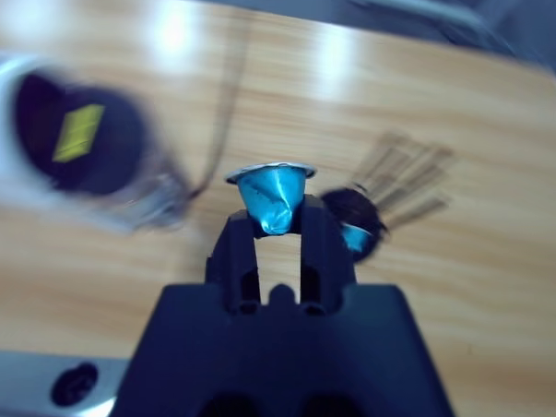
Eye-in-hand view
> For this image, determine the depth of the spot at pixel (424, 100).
46.7 cm.
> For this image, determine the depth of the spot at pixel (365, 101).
45.7 cm.
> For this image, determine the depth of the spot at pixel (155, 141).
23.2 cm.
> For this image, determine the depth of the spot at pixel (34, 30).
45.1 cm.
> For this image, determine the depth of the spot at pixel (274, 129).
43.0 cm.
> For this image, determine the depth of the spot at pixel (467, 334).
36.7 cm.
